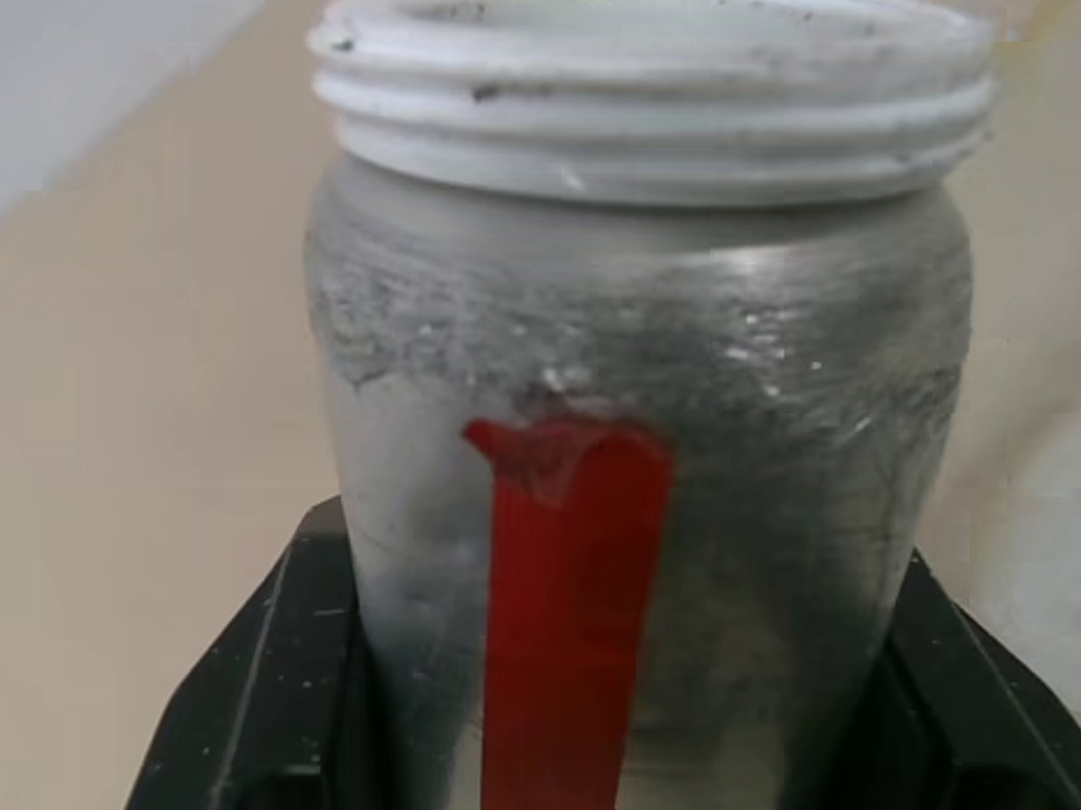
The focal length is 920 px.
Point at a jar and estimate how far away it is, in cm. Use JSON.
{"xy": [639, 360], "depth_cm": 5.4}
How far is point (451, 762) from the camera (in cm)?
6.7
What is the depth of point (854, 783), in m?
0.069
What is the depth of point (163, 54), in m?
0.453
